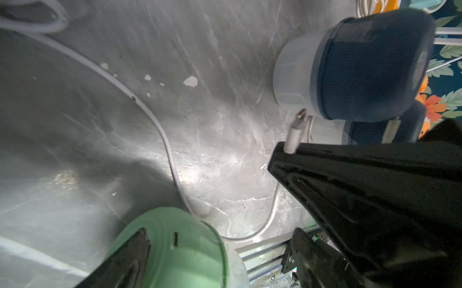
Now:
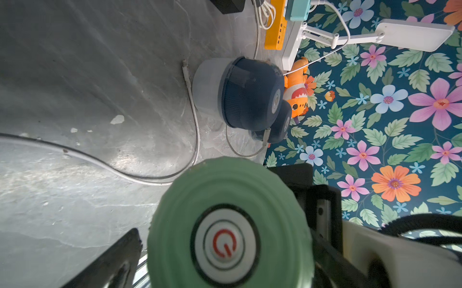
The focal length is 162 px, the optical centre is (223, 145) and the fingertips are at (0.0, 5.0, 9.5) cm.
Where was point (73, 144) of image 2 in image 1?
[144, 94]
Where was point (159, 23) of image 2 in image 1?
out of view
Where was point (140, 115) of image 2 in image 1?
[214, 85]
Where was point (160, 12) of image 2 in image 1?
out of view
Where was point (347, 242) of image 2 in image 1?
out of view
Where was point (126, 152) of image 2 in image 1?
[192, 123]
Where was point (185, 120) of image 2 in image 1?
[260, 109]
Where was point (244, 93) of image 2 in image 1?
[361, 52]
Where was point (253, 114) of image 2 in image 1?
[372, 92]
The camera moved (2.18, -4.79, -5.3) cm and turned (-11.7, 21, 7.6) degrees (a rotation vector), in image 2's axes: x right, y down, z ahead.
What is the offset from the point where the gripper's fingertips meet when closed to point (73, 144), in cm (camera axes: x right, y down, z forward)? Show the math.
In image 1: (144, 94)
Lens distortion: small
Without the rotation = (144, 94) rotated by (11.7, -21, -7.6) degrees = (20, 50)
Parallax in y = 50 - 144 = -94 px
Pixels from centre = 50 - 145 = -95 px
Depth = (focal length * move down - pixels from centre * move ahead) / parallax = (162 * (-4.79) - (-95) * (-5.3)) / (-94) = (-775.98 - 503.5) / (-94) = -1279.48 / (-94) = 13.6 cm
Right of the camera = (x - centre x) * depth / focal length = (73 - 223) * 13.6 / 162 = -12.6 cm
Down from the camera = (y - centre y) * depth / focal length = (144 - 145) * 13.6 / 162 = -0.1 cm
From the fingertips = (right, down, depth) - fingertips = (-12.6, -0.1, 13.6) - (0.0, 5.0, 9.5) = (-12.6, -5.1, 4.1) cm
Is that point where the fingertips would close? no
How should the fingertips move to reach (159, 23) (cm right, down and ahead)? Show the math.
In image 1: out of view, so can't triangulate
Depth ≈ 17.0 cm
Right of the camera ≈ -6.7 cm
Down from the camera ≈ -12.1 cm
From the fingertips = (right, down, depth) - fingertips = (-6.7, -12.1, 17.0) - (0.0, 5.0, 9.5) = (-6.7, -17.1, 7.5) cm
Is that point where the fingertips would close? no
